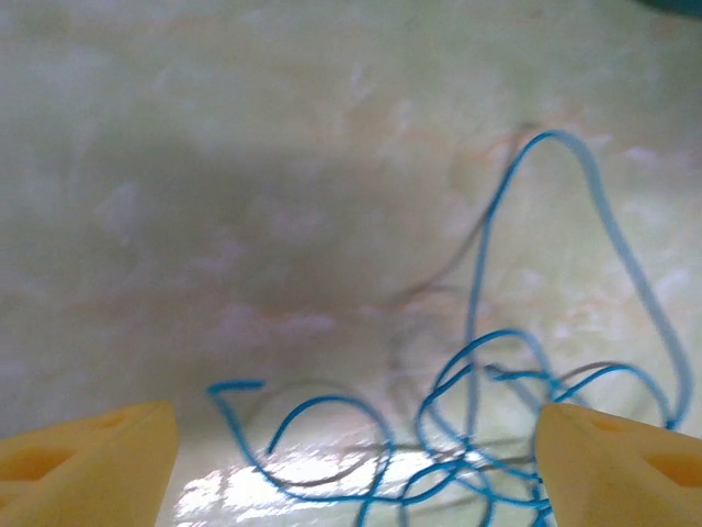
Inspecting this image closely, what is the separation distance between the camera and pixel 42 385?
0.114m

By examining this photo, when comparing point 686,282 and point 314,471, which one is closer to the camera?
point 314,471

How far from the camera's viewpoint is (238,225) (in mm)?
129

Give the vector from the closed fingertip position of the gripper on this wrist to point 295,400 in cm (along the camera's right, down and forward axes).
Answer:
(-1.8, 1.3, 3.8)

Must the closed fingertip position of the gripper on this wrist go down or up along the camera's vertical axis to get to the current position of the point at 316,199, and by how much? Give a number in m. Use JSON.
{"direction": "up", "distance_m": 0.050}

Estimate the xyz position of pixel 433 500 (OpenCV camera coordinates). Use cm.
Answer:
(2.8, 8.0, 14.5)

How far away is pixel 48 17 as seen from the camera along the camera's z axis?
117 millimetres

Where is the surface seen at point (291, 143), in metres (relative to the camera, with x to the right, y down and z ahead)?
(-0.019, -0.037, 0.135)

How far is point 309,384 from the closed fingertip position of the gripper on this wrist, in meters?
0.042

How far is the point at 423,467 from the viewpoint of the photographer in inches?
5.68

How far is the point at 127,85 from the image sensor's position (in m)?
0.122

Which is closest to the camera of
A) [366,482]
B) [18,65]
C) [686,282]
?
[18,65]

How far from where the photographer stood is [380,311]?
14.1cm

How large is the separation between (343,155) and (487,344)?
82 millimetres

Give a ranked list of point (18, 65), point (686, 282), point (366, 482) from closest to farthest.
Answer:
1. point (18, 65)
2. point (366, 482)
3. point (686, 282)

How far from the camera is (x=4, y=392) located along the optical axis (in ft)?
0.366

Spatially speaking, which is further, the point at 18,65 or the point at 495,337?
the point at 495,337

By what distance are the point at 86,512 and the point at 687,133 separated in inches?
9.36

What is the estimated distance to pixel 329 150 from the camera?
0.453 ft

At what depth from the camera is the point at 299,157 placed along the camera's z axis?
0.444 ft

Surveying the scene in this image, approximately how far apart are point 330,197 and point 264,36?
53 mm

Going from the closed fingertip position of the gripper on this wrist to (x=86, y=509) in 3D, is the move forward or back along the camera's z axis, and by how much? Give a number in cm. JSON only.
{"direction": "back", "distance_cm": 3.1}

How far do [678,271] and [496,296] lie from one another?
9.0cm

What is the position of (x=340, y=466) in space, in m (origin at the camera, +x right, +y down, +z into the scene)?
(-0.003, 0.064, 0.136)

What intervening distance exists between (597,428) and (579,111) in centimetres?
13.5

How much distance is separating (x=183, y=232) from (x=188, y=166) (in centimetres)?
1.9
